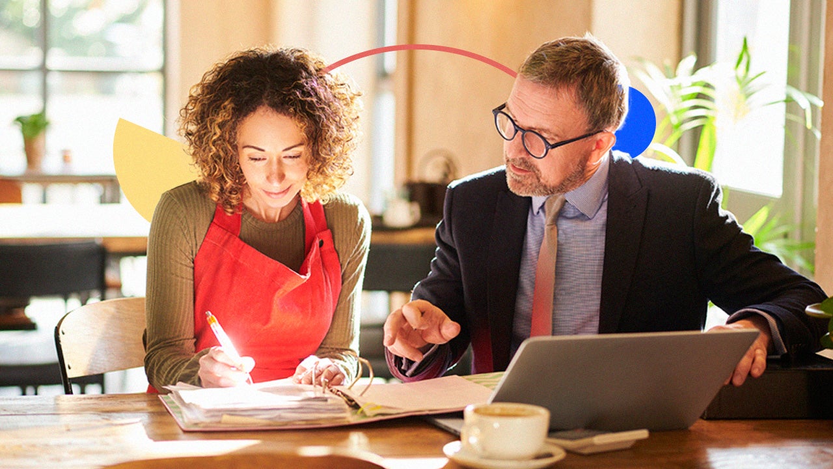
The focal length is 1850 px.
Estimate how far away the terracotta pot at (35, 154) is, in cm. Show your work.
Endpoints: (38, 134), (38, 172)
Real span ≈ 19.3 cm
Span in pixels = 172 - 134 = 38 px
Depth = focal length · real span / span in pixels = 1850 · 19.3 / 38 = 939.6 cm
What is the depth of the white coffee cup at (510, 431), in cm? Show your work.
Endpoints: (462, 427), (547, 434)
Real span ≈ 12.0 cm
Span in pixels = √((547 - 462)² + (434 - 427)²) = 85 px
Depth = focal length · real span / span in pixels = 1850 · 12.0 / 85 = 261.2 cm
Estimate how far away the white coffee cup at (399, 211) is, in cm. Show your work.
Endpoints: (382, 213), (420, 213)
Real span ≈ 11.1 cm
Span in pixels = 420 - 382 = 38 px
Depth = focal length · real span / span in pixels = 1850 · 11.1 / 38 = 540.4 cm
